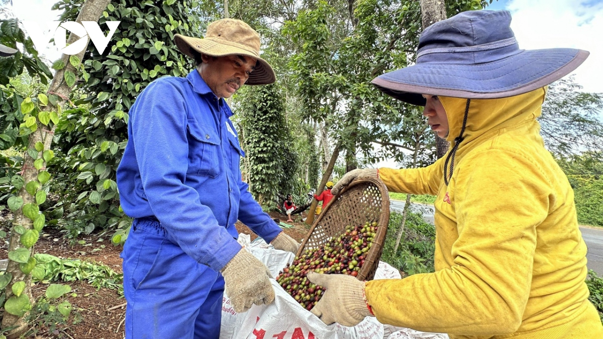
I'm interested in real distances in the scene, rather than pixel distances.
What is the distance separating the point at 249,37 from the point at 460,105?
3.75ft

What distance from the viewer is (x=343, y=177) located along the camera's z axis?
2010 mm

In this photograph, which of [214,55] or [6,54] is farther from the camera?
[6,54]

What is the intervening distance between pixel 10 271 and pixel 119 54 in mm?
2043

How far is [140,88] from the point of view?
287cm

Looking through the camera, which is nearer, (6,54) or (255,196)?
(6,54)

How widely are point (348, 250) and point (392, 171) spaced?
62 centimetres

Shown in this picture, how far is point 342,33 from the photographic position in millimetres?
11258

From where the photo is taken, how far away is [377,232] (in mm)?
1400

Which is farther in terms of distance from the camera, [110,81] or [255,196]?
[255,196]

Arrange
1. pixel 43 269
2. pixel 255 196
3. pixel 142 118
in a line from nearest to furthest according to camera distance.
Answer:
pixel 142 118 < pixel 43 269 < pixel 255 196

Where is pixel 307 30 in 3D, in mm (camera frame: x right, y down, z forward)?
(112, -2702, 5734)

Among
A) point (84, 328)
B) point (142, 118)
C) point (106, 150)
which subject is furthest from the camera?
point (106, 150)

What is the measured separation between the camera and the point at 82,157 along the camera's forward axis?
3.12 metres

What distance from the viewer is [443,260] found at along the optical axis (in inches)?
42.2

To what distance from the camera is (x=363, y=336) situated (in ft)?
5.44

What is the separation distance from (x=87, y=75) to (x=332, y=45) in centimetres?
939

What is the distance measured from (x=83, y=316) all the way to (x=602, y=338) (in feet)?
9.35

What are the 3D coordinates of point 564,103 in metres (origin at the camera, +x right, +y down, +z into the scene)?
(6.73, -1.70, 7.57)

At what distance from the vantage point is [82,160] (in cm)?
330

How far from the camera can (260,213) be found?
199 cm

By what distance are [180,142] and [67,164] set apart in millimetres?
3384

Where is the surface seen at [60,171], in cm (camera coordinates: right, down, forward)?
(-308, 2, 378)
